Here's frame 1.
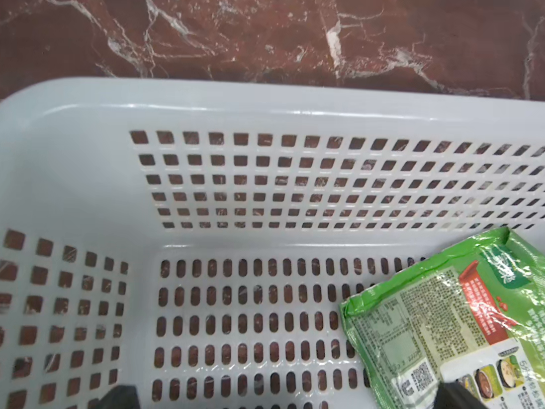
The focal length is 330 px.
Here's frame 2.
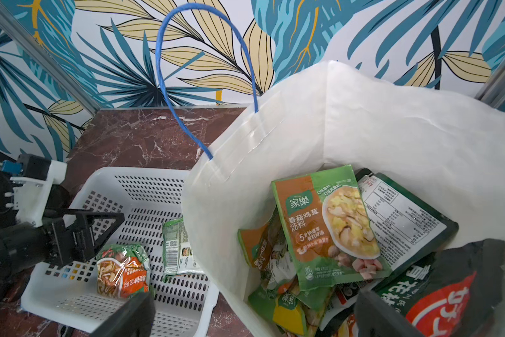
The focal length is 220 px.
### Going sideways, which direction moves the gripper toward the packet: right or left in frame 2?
right

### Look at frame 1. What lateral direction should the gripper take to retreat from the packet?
left

